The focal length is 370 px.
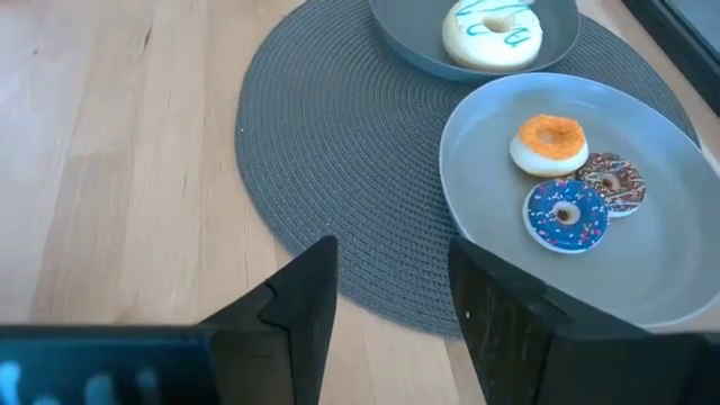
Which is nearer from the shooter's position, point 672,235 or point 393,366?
point 393,366

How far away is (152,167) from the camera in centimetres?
25.8

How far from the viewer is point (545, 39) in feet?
1.074

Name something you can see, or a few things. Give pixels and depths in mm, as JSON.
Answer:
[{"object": "plates", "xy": [630, 259], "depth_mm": 235}]

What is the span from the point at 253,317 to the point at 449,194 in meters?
0.204

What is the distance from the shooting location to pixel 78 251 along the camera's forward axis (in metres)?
0.226

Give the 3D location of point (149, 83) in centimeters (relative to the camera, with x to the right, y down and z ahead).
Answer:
(-17.2, -9.6, 29.6)

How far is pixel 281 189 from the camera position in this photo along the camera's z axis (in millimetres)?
253

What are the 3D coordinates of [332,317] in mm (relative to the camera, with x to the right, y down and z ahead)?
(-7, 31, 97)

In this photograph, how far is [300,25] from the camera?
33.9 cm

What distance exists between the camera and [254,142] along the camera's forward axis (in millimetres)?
270

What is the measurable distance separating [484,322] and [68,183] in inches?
11.19

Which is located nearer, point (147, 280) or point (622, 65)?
point (147, 280)

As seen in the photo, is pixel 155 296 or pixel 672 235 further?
pixel 672 235

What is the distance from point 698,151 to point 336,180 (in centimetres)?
25.4

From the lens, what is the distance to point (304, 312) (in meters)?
0.066

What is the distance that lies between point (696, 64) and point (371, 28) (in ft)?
0.959

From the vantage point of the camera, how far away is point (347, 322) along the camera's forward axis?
21.3 centimetres
